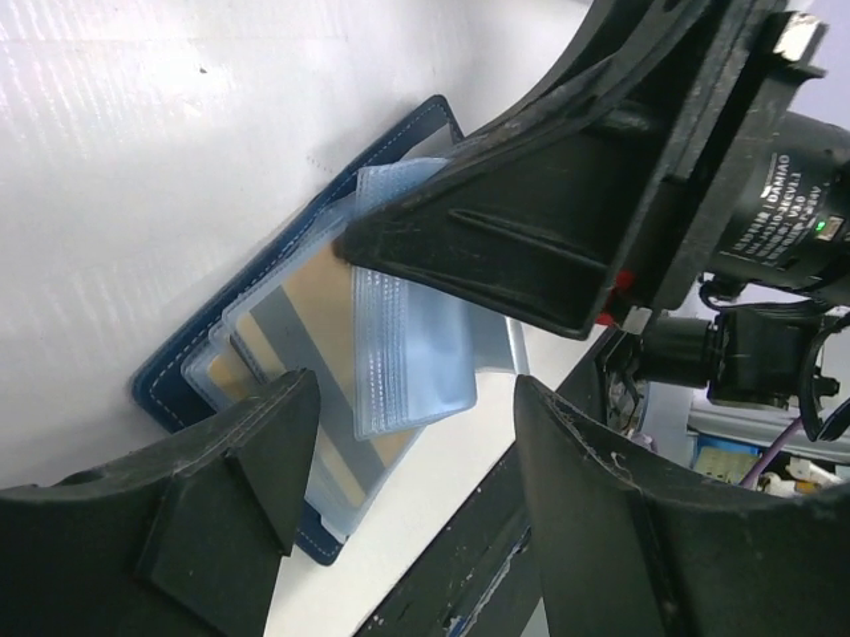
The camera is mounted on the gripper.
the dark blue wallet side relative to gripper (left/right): left
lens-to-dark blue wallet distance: 5.4 inches
